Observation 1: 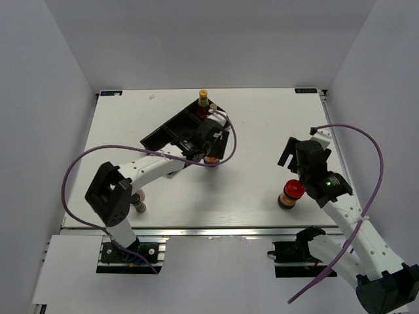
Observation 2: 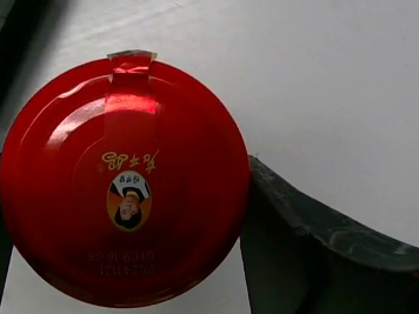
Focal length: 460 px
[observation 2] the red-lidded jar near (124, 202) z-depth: 4.3in
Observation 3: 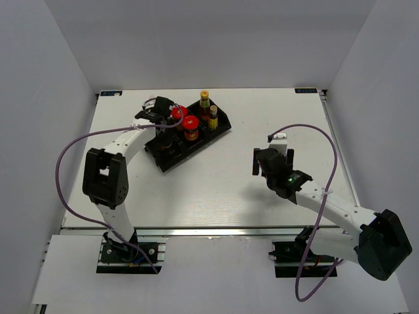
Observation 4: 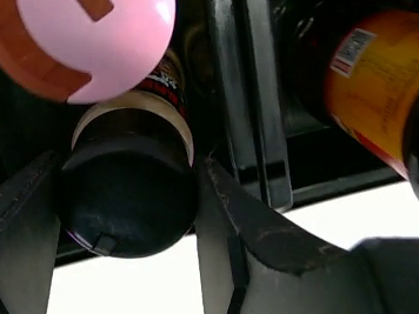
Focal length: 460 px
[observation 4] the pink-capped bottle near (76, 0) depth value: 3.9in
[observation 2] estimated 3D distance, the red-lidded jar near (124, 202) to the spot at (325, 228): 1.8in
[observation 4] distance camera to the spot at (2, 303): 3.3in
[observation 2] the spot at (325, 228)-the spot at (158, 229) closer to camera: the spot at (325, 228)
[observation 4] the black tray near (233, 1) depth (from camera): 5.6in
